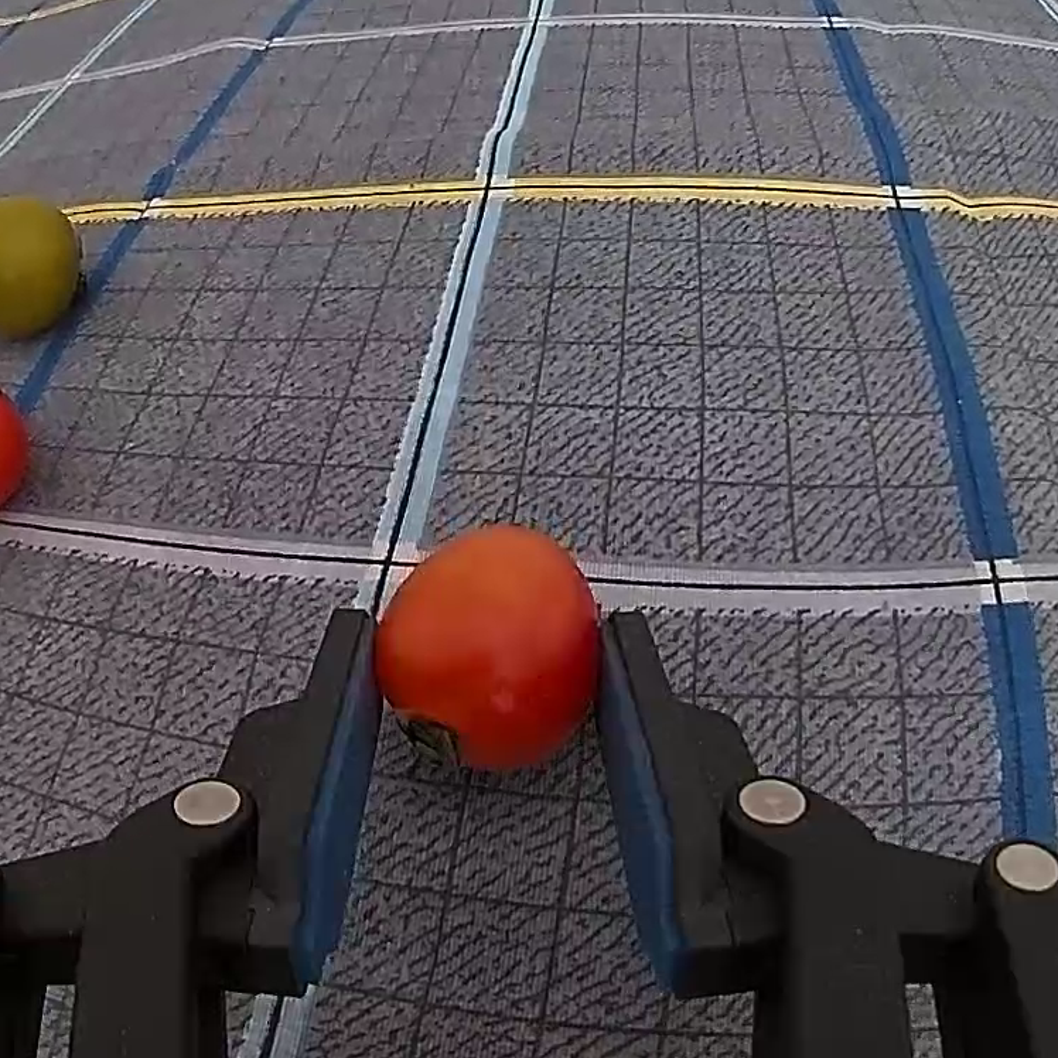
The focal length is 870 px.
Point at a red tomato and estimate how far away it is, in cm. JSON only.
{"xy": [485, 645], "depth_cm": 9.8}
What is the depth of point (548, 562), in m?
0.108
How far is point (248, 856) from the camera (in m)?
0.066
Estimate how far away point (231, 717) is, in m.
0.132
